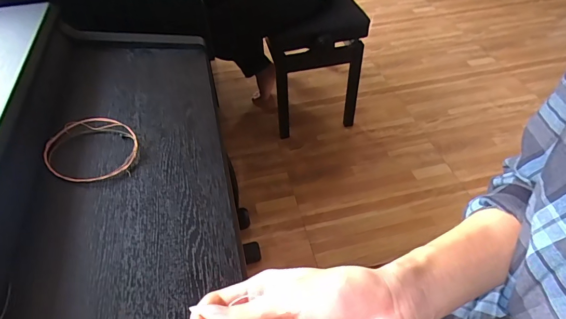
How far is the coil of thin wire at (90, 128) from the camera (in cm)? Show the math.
Endpoints: (42, 158), (138, 141)
True size ~ 10.9 cm
Size in pixels = sqrt((138 - 42)**2 + (158 - 141)**2) = 97 px
Focal length ~ 370 px
Depth = focal length * true size / size in pixels = 370 * 10.9 / 97 = 41.6 cm
